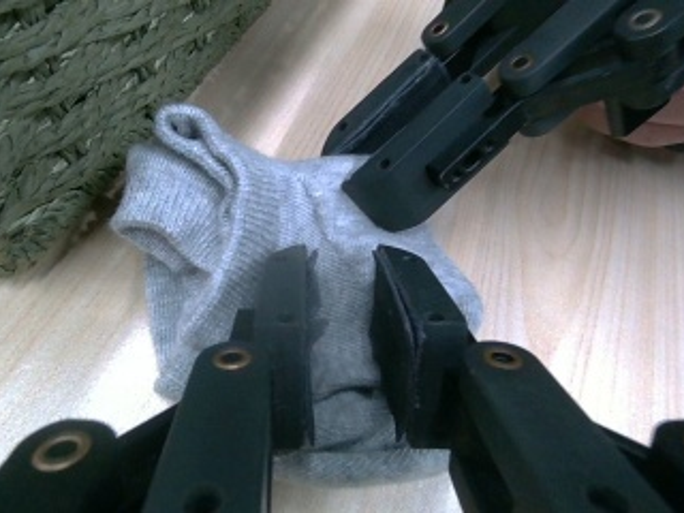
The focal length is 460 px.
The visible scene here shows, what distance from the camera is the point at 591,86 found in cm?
10.5

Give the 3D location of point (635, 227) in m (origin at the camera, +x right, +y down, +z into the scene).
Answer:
(0.106, -0.011, 0.178)

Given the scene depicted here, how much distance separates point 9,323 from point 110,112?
5.4 centimetres

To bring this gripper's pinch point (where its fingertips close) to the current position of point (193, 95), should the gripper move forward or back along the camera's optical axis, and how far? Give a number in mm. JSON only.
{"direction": "forward", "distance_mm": 32}

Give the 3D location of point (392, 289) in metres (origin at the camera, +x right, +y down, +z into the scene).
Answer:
(0.009, 0.006, 0.085)

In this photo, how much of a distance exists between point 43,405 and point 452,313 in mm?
85

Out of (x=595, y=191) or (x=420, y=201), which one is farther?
(x=595, y=191)

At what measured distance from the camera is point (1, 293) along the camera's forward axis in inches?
3.89

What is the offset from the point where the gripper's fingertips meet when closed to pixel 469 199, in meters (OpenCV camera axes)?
(0.043, -0.025, 0.047)

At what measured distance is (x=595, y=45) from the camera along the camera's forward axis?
4.14 inches

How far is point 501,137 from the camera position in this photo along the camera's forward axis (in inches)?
4.35

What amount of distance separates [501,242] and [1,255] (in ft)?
0.454

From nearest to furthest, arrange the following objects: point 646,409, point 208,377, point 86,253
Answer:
point 208,377
point 86,253
point 646,409

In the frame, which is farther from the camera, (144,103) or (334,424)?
(144,103)

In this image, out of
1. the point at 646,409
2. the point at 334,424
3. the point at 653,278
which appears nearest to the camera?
the point at 334,424

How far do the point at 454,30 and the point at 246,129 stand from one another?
0.066m

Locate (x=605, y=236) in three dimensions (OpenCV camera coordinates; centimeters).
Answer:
(9.2, -0.7, 17.1)

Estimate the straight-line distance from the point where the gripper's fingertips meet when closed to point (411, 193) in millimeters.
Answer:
29

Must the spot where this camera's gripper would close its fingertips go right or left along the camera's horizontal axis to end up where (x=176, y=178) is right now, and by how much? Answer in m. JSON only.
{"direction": "left", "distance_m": 0.032}

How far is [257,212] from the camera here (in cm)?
9.1

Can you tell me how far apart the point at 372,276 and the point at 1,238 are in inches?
3.04

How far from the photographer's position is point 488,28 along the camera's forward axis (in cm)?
13.0

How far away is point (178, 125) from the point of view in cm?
9.2

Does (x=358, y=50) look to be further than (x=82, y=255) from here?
Yes

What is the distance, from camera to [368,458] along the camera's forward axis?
0.294ft

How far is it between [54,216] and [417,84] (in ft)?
0.315

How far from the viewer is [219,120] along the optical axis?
0.143m
